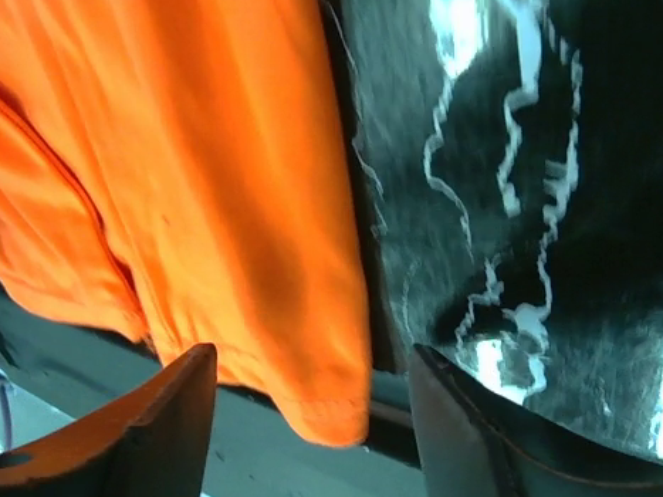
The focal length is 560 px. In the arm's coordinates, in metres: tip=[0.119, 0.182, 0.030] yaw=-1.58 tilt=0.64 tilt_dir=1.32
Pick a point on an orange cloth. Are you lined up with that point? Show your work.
Orange cloth: at (121, 98)
Going straight down, the gripper lands at: (332, 335)
Gap right in the picture: about -0.069 m
Gap up in the picture: about 0.052 m
Picture right, in the arm's axes = (cos(yaw), sin(yaw)) = (cos(-1.58), sin(-1.58)) = (-0.009, -1.000)
Picture up, in the arm's axes = (-sin(yaw), cos(yaw)) = (1.000, -0.009)
Move = gap right * picture right + gap up * picture up = -0.069 * (-0.009, -1.000) + 0.052 * (1.000, -0.009) = (0.053, 0.069) m
New position = tip + move = (0.119, 0.182) + (0.053, 0.069) = (0.172, 0.251) m
Distance to move = sqrt(0.053^2 + 0.069^2) = 0.087 m
Lined up (within 0.02 m)? 0.087 >= 0.02, so no
